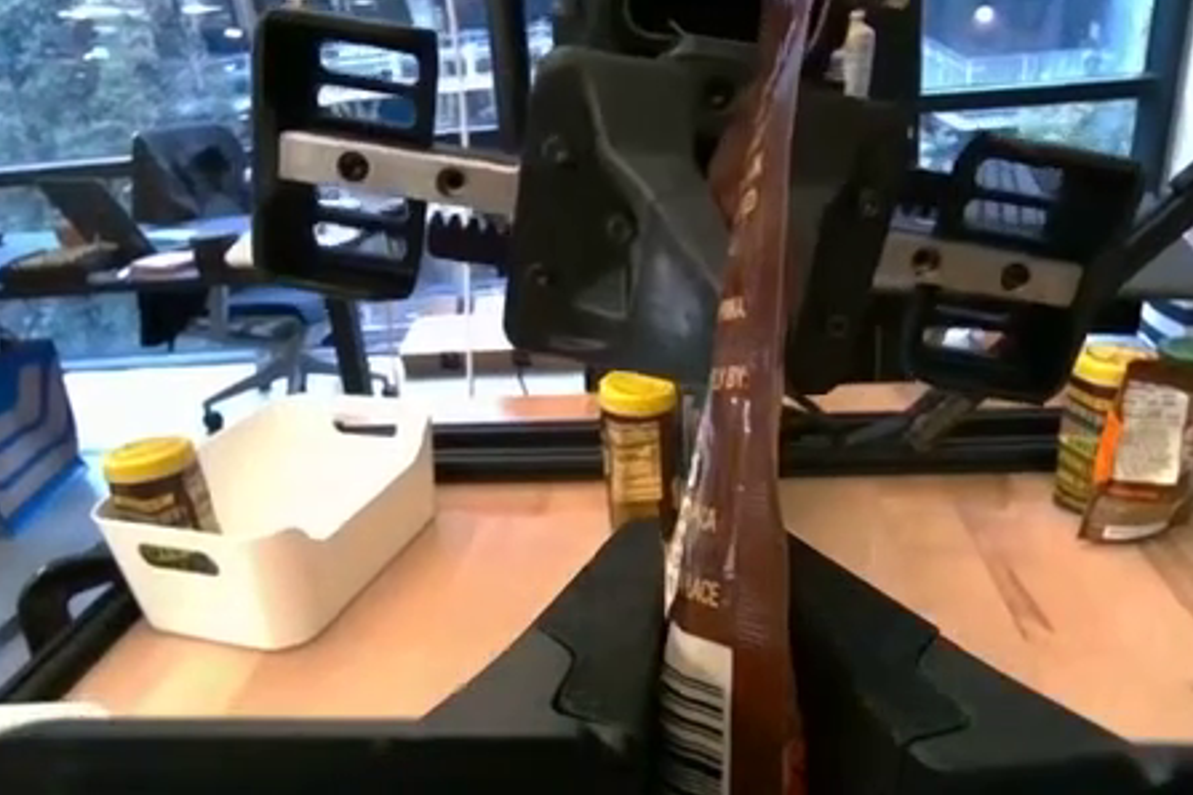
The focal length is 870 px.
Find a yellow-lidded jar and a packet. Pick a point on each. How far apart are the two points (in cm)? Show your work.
Yellow-lidded jar: at (628, 449), depth ~ 54.8 cm
Packet: at (1162, 420), depth ~ 50.3 cm
Difference in the image plane ~ 31.2 cm
Depth difference = 54.8 - 50.3 = 4.5 cm
Total distance = sqrt(difference in the image plane**2 + depth difference**2) = sqrt(31.2**2 + 4.5**2) = 31.5 cm
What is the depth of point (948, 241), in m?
0.184
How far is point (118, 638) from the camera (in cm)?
51.8
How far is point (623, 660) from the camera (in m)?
0.069
